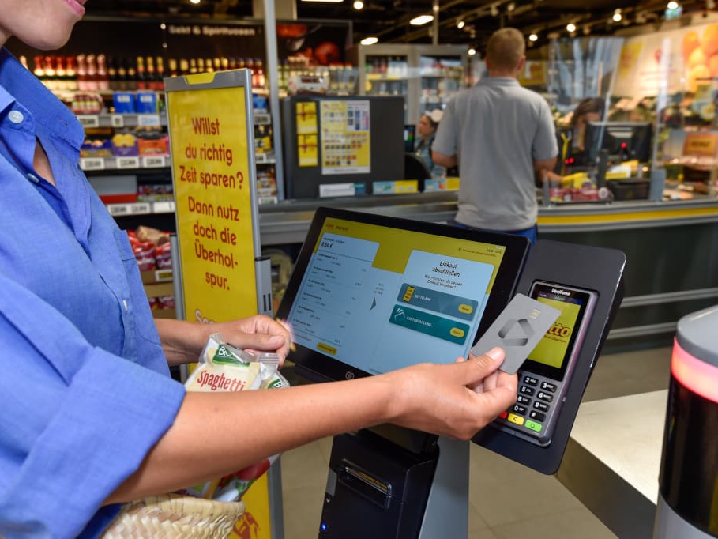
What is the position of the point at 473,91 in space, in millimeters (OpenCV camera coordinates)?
(642, -999, 3500)

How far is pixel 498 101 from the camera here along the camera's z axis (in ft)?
11.1

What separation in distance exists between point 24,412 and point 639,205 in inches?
164

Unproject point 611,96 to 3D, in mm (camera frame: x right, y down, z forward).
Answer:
(2286, -1569, 5674)

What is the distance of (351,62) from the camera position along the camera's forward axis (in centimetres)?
649

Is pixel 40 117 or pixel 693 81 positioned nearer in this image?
pixel 40 117

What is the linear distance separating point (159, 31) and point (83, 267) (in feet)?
18.5

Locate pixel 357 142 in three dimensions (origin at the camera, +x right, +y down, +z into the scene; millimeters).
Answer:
(-9, -674, 3303)

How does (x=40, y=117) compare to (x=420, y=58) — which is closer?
(x=40, y=117)

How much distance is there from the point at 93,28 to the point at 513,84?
153 inches

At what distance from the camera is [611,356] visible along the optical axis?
165 inches

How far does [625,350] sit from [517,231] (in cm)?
140

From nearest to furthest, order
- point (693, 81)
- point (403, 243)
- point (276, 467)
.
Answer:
1. point (403, 243)
2. point (276, 467)
3. point (693, 81)

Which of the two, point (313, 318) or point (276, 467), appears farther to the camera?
point (276, 467)

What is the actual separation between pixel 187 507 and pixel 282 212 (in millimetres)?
2577

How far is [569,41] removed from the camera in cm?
509

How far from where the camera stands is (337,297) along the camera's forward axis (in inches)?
45.9

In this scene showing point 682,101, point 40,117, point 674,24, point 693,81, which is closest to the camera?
point 40,117

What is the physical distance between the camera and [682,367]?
0.80 metres

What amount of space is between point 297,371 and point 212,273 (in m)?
0.83

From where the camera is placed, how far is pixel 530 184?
346 centimetres

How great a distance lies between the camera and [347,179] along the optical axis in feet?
11.1

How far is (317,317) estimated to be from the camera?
46.7 inches
